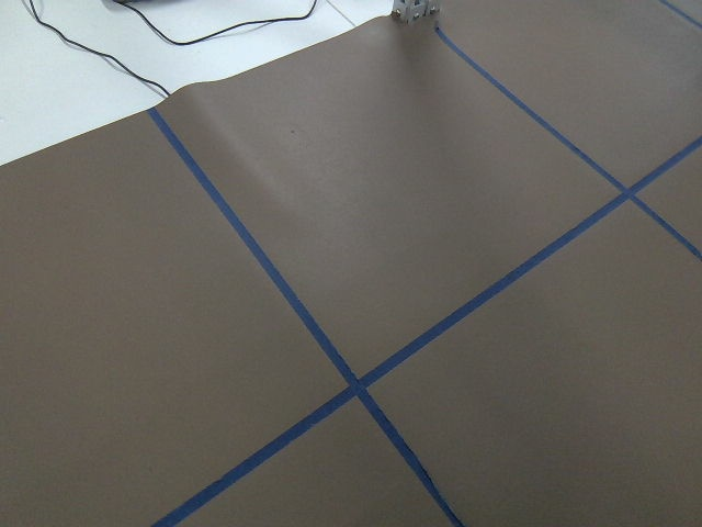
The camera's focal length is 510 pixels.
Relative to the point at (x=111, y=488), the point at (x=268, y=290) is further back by 10 centimetres.
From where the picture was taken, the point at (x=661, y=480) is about 43 centimetres away.
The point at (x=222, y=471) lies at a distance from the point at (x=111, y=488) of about 8 centimetres.
